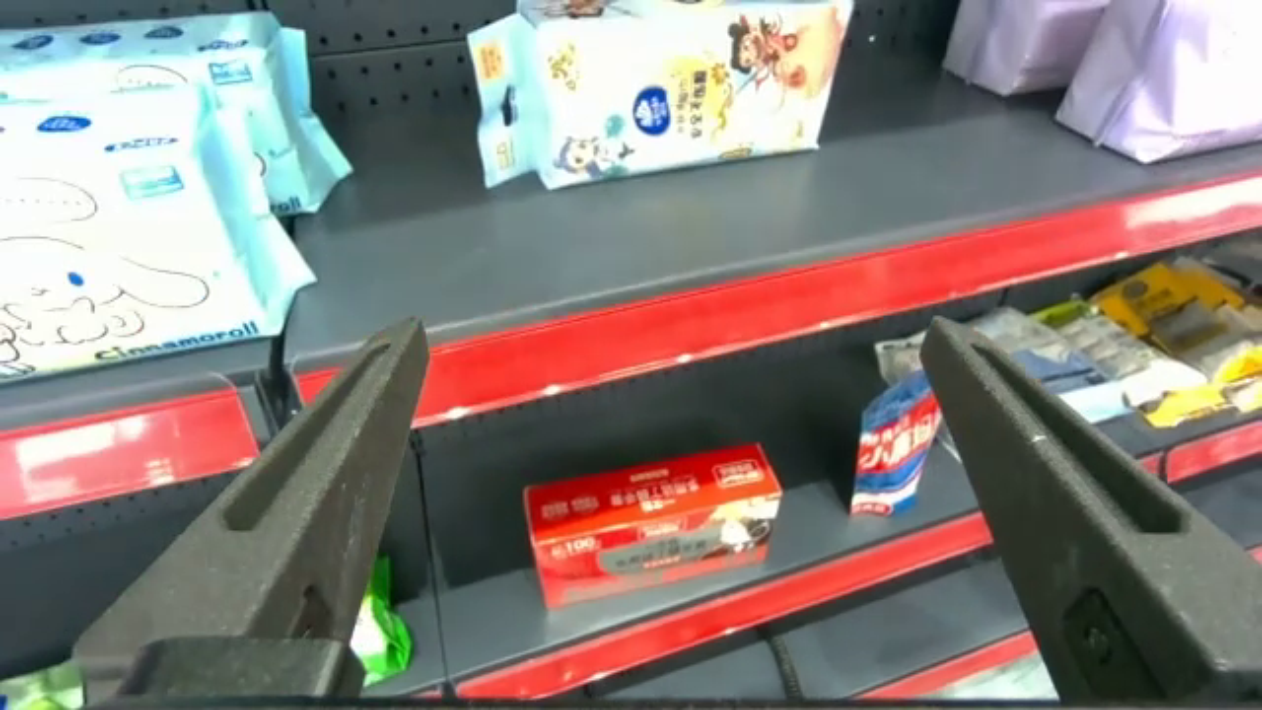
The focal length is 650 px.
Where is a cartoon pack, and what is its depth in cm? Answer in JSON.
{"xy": [633, 87], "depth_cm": 41.0}
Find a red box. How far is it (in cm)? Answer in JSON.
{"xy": [655, 523], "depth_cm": 60.1}
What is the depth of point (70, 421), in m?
0.304
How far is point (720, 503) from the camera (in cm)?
60.8
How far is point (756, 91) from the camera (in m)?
0.437
